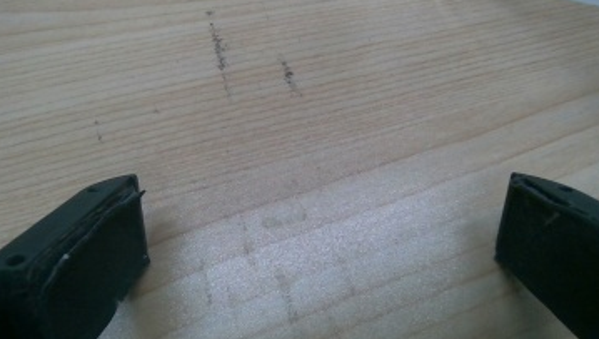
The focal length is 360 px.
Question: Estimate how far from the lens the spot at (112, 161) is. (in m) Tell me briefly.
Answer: The spot at (112, 161) appears at a camera distance of 0.108 m.

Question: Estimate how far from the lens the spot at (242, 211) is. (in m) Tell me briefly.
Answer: The spot at (242, 211) appears at a camera distance of 0.103 m.

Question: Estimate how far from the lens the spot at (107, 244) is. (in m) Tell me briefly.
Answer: The spot at (107, 244) appears at a camera distance of 0.068 m.

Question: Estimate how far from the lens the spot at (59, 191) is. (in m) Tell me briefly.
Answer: The spot at (59, 191) appears at a camera distance of 0.103 m.

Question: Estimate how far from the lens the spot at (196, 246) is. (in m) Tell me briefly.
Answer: The spot at (196, 246) appears at a camera distance of 0.098 m.

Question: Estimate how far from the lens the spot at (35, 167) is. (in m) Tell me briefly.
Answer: The spot at (35, 167) appears at a camera distance of 0.106 m.

